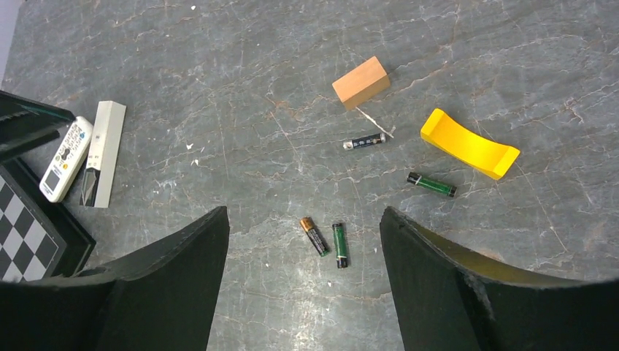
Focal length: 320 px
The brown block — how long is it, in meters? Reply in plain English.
The real-world length of the brown block comes to approximately 0.049 m.
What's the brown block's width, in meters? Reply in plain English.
For the brown block, the width is 0.032 m.
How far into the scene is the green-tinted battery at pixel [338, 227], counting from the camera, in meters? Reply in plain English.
From where the picture was taken, the green-tinted battery at pixel [338, 227] is about 0.310 m away.
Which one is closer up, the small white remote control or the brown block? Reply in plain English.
Of the two, the small white remote control and the brown block, the one nearest the camera is the brown block.
